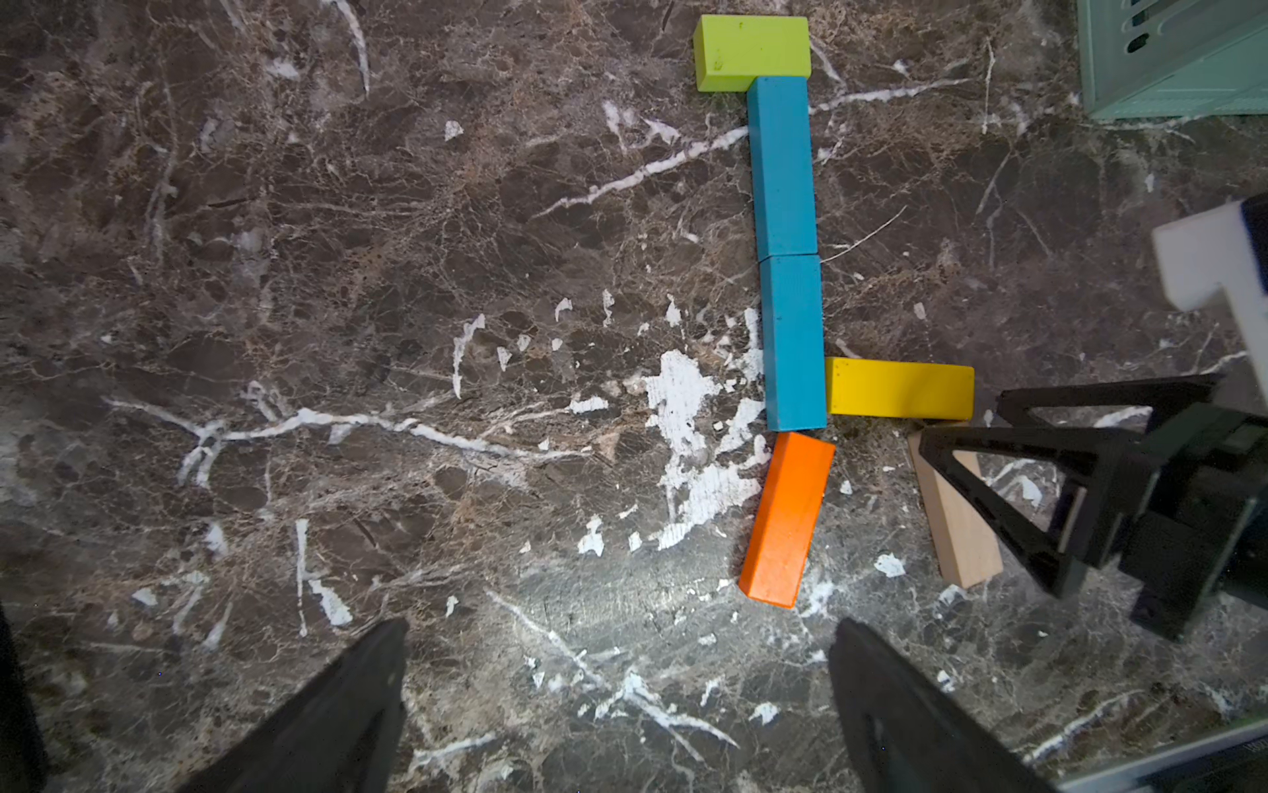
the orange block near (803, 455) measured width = 0.03 meters
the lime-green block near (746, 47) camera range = 0.24 meters
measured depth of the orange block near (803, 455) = 0.25 meters
